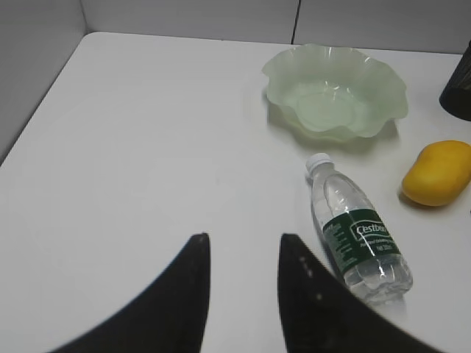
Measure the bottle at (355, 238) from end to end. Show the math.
True size ≈ 18.1 cm
Edge pixels: (310, 158), (390, 298)
Size in pixels = sqrt((390 - 310)^2 + (298 - 158)^2) = 161 px
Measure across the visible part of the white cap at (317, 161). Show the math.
True size ≈ 3.2 cm
Edge pixels: (306, 167), (328, 156)
Size in pixels = sqrt((328 - 306)^2 + (167 - 156)^2) = 25 px
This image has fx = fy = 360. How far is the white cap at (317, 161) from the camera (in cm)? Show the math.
Depth = focal length * true size / size in pixels = 360 * 3.2 / 25 = 46.1 cm
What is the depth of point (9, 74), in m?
0.47
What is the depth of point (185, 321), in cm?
7.7
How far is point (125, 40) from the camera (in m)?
0.67
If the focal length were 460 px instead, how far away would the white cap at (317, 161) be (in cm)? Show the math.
Depth = focal length * true size / size in pixels = 460 * 3.2 / 25 = 58.9 cm
